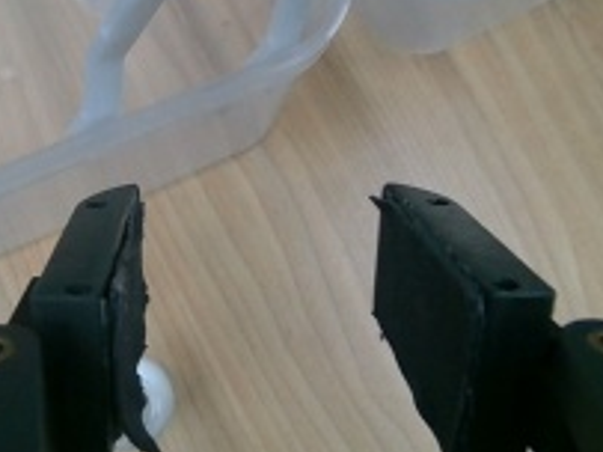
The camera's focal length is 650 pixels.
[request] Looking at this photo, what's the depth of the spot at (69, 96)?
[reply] Roughly 0.271 metres.
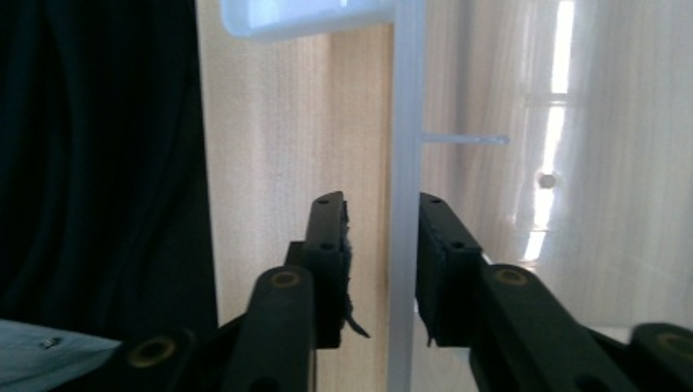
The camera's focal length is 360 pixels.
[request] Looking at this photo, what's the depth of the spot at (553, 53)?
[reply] Roughly 0.149 metres.
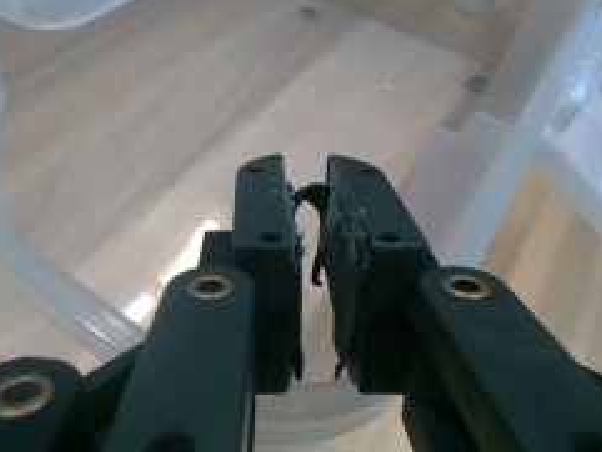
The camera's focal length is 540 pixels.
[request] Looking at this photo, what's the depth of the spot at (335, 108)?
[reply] Roughly 0.299 metres.
